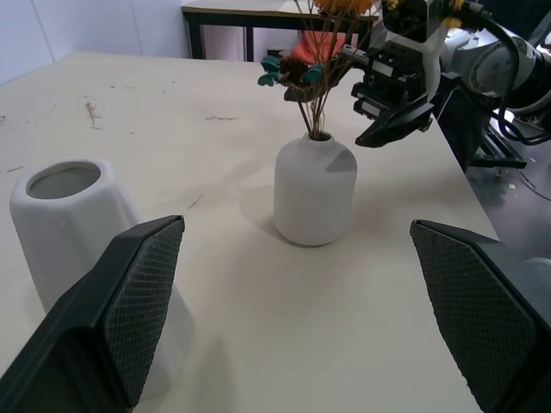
**Question:** 17cm of clearance, enough for the short rounded white vase at (316, 171)?
**Answer:** Yep.

**Question:** How far does the short rounded white vase at (316, 171) lie from the point of view of this shot? Answer in cm.
**Answer:** Around 26.8cm.

